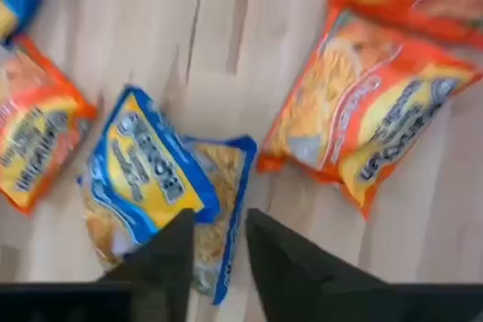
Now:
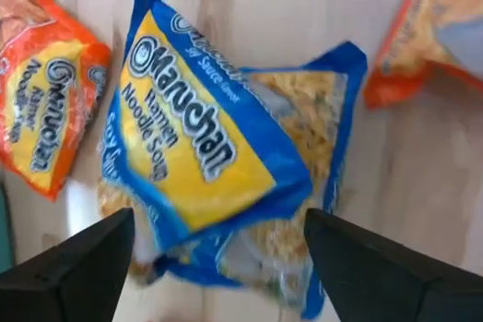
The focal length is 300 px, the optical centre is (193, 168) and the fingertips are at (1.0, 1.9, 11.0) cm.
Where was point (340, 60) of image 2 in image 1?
[242, 145]
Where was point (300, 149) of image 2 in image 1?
[218, 190]
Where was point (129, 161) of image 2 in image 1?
[114, 189]
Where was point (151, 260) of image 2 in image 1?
[127, 253]
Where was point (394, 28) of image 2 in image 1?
[272, 129]
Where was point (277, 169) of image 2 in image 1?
[206, 199]
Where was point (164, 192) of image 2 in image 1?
[142, 208]
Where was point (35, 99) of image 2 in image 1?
[31, 136]
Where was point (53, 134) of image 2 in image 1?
[40, 163]
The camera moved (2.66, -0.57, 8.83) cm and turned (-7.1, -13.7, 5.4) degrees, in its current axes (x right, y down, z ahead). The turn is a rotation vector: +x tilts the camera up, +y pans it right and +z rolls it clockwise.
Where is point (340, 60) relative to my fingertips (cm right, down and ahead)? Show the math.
In image 1: (242, 145)
Lens distortion: small
With the camera's turn undone = (242, 145) rotated by (7.1, 13.7, -5.4) degrees = (317, 95)
Parallax in y = 95 - 60 = 35 px
Pixels from centre = 95 - 168 = -73 px
Depth = (focal length · move down - pixels from centre · move ahead) / parallax = (300 · (-0.57) - (-73) · 8.83) / 35 = (-171 - (-644.59)) / 35 = 473.59 / 35 = 13.5 cm
Right of the camera = (x - centre x) · depth / focal length = (340 - 193) · 13.5 / 300 = 6.6 cm
Down from the camera = (y - centre y) · depth / focal length = (60 - 168) · 13.5 / 300 = -4.9 cm
Offset = (right, down, depth) - fingertips = (6.6, -4.9, 13.5) - (1.0, 1.9, 11.0) = (5.6, -6.8, 2.5) cm
Between the fingers? no
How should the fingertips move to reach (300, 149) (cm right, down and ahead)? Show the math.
In image 1: (218, 190)
Lens distortion: small
With the camera's turn undone = (218, 190) rotated by (7.1, 13.7, -5.4) degrees = (293, 147)
Parallax in x = 293 - 300 = -7 px, too small to triangulate
Depth ≈ 14.2 cm
Right of the camera = (x - centre x) · depth / focal length = (300 - 193) · 14.2 / 300 = 5.1 cm
Down from the camera = (y - centre y) · depth / focal length = (149 - 168) · 14.2 / 300 = -0.9 cm
Offset = (right, down, depth) - fingertips = (5.1, -0.9, 14.2) - (1.0, 1.9, 11.0) = (4.1, -2.8, 3.2) cm
Between the fingers? no
